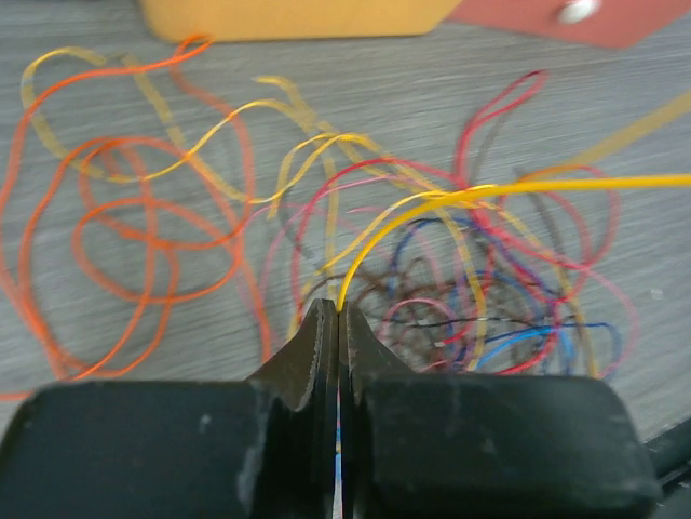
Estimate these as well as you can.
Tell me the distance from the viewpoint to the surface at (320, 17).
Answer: About 22.9 centimeters.
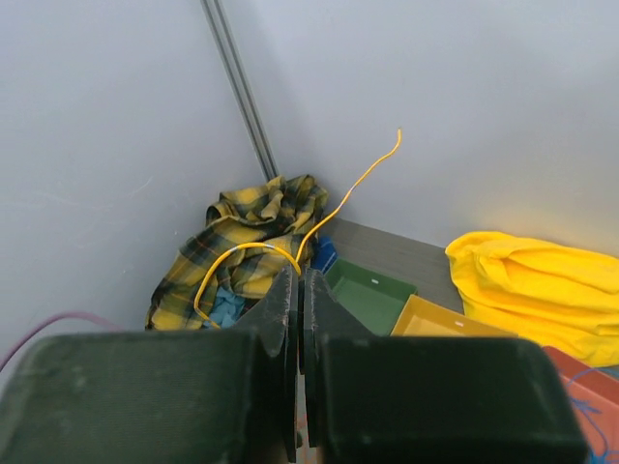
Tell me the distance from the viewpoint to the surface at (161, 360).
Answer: About 3.3 centimeters.
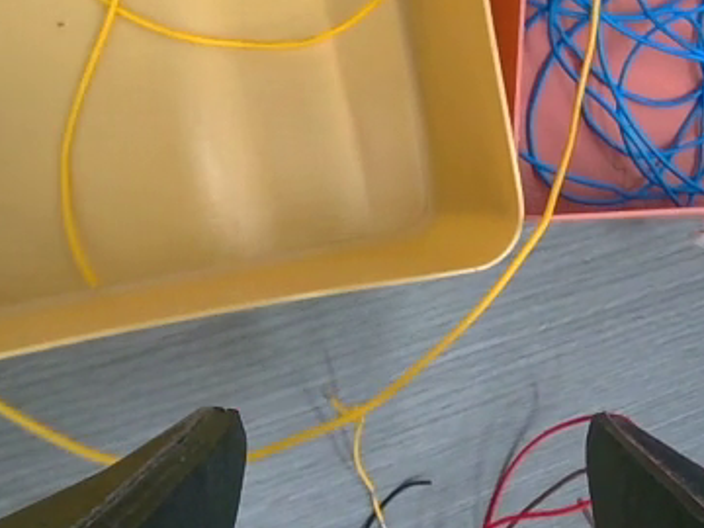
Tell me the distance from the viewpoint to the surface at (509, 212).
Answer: About 20.3 centimeters.
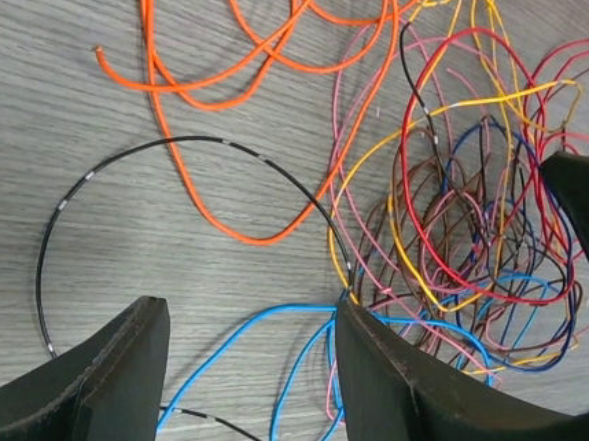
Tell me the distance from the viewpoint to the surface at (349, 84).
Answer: About 23.9 centimeters.
